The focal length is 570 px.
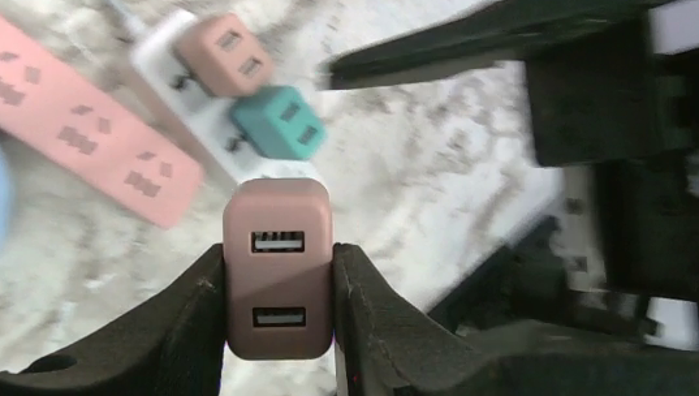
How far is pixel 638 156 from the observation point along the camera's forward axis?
0.168 meters

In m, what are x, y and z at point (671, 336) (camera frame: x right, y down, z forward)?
(0.260, 0.112, 0.477)

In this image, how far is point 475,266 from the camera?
0.565 m

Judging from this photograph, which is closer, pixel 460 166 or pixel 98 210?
pixel 98 210

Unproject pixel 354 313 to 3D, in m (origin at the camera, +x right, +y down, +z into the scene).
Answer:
(0.001, 0.021, 0.102)

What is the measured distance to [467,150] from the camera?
0.544 meters

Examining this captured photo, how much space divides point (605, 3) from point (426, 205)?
0.371 m

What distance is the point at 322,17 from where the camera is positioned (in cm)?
41.6

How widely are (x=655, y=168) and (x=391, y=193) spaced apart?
304 mm

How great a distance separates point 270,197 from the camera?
0.129 metres

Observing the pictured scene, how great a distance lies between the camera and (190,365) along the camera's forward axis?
0.324ft

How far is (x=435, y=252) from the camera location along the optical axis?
0.522 metres

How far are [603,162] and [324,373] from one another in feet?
1.004

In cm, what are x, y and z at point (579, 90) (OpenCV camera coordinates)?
(7.2, -3.4, 18.1)

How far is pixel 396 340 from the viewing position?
0.084m

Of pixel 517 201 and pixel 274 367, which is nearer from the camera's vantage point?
pixel 274 367

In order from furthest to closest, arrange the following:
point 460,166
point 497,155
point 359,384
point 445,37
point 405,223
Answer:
point 497,155, point 460,166, point 405,223, point 445,37, point 359,384

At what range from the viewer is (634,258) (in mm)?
194

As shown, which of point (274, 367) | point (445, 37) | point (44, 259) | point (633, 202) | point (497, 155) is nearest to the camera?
point (445, 37)

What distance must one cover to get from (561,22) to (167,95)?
0.225m

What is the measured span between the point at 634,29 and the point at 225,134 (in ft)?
0.757
